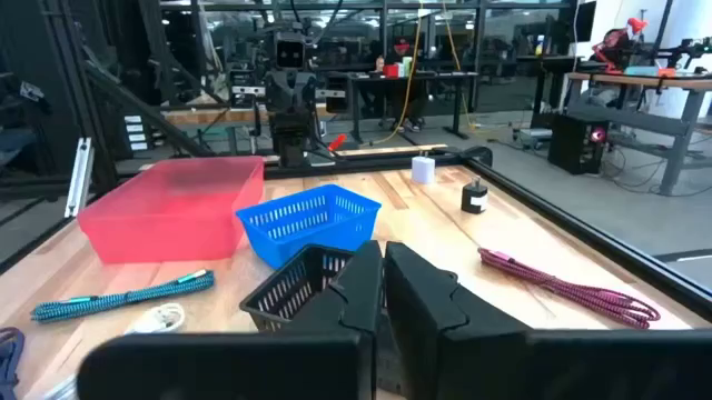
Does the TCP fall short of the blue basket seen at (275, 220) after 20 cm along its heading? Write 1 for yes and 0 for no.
1

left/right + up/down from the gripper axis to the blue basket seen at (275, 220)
Move 12 cm left and 14 cm down.

